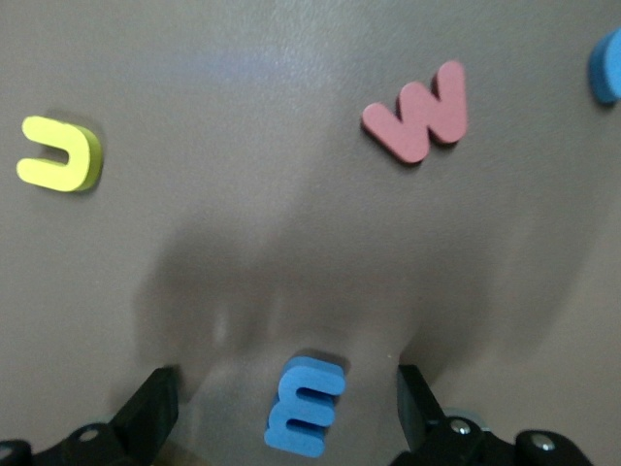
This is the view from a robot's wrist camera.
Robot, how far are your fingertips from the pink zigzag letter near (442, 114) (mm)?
The pink zigzag letter near (442, 114) is located 120 mm from the end effector's fingertips.

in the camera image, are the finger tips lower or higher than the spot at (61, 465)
In the camera image, the finger tips appear higher than the spot at (61, 465).

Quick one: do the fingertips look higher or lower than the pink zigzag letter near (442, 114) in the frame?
In the frame, the fingertips appear lower than the pink zigzag letter near (442, 114).

